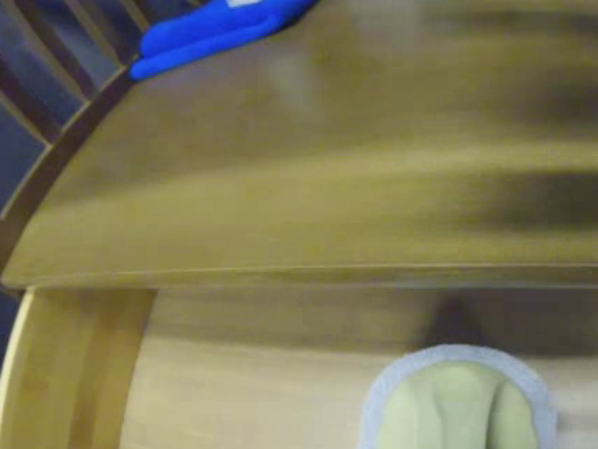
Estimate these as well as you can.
Prompt: Give a pixel on the blue cloth, and its distance along the optical axis in cm. If it isn't there, say "not visible".
Response: (226,23), 28.9 cm

Prompt: Camera distance of point (463,137), in cm? Just the number.
Response: 14.5

Prompt: Give the pixel coordinates of the countertop. If it isn't there, say "not visible".
Response: (506,176)

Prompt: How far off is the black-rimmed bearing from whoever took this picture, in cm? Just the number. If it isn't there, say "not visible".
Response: not visible

Prompt: depth from camera for point (149,395)
[cm] Just the number.
Response: 27.9

